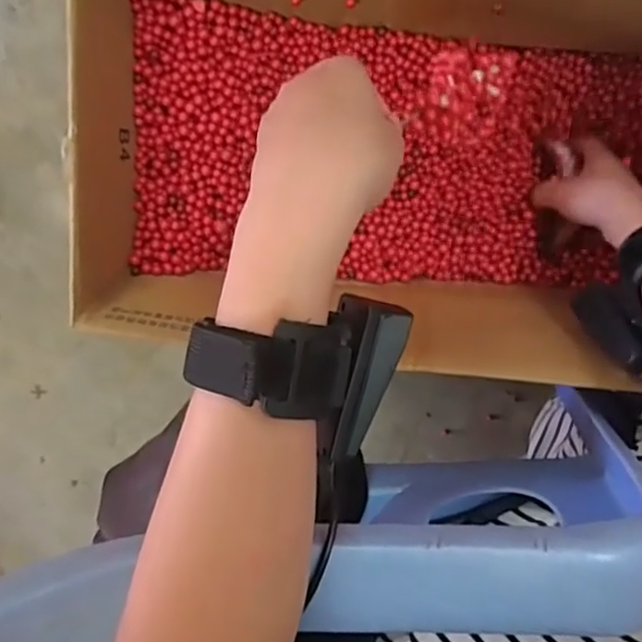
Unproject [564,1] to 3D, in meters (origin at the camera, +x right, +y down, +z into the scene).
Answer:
(0.153, -0.200, 0.391)

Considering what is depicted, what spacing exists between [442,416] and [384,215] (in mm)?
433

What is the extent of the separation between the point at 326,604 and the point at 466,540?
66 millimetres

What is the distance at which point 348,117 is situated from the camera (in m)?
0.249

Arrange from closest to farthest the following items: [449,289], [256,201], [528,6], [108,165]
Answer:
[256,201], [528,6], [108,165], [449,289]

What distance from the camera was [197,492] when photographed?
0.765 feet

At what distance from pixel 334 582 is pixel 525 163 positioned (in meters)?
0.377

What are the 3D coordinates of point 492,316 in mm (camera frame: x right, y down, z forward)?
(124, -3, 454)

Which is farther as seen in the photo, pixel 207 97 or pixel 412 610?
pixel 207 97

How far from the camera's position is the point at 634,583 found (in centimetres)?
26.1

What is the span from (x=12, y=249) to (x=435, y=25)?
0.696 meters

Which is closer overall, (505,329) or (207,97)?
(505,329)

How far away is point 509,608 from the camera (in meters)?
0.271

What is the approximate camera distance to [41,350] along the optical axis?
0.950 metres

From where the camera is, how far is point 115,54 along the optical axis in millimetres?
455

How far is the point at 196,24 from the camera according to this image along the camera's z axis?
0.472m

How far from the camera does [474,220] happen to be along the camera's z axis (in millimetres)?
509

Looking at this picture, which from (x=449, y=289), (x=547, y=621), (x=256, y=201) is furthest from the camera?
(x=449, y=289)

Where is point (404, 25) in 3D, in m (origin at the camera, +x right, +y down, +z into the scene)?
(0.064, -0.222, 0.481)

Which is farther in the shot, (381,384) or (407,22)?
(407,22)

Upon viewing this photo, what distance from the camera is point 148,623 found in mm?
227

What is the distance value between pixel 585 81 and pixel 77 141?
1.263 feet

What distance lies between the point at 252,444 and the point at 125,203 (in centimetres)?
31.3
